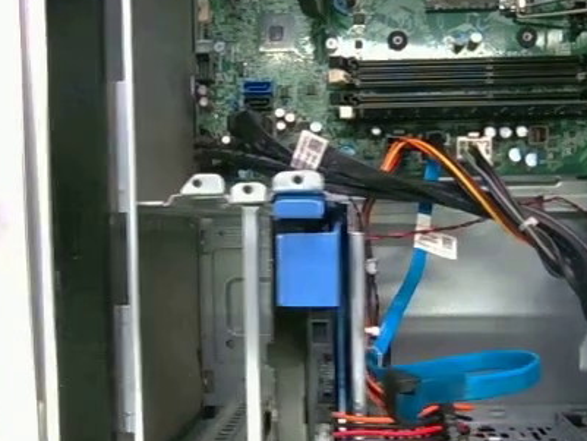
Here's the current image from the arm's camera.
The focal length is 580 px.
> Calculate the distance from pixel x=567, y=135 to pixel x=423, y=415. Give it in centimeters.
About 20 centimeters
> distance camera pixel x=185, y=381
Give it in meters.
About 0.32 meters
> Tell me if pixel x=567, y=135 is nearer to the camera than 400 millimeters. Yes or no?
Yes
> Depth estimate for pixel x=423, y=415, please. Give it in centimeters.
About 21 centimeters
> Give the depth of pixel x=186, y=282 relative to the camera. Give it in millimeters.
About 338 millimeters
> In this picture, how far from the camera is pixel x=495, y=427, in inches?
About 13 inches
